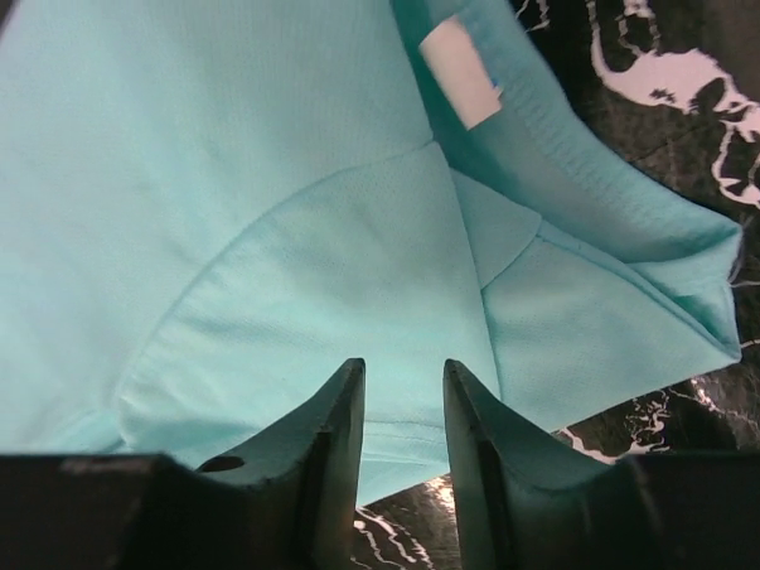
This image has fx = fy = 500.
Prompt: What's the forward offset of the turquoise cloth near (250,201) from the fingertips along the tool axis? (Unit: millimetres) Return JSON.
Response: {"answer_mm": 51}

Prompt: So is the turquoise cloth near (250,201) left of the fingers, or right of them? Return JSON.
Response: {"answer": "left"}

